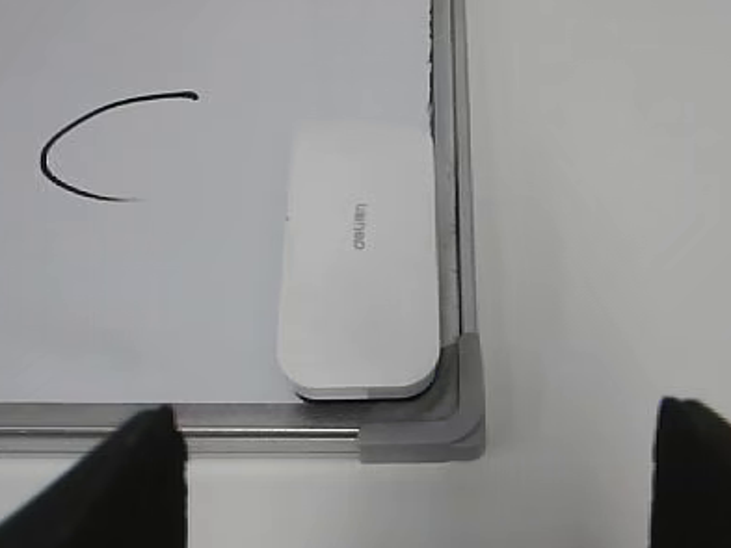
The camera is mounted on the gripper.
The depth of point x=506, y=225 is 404 mm.
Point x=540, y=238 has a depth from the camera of 399 mm.
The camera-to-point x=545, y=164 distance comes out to 423 mm.
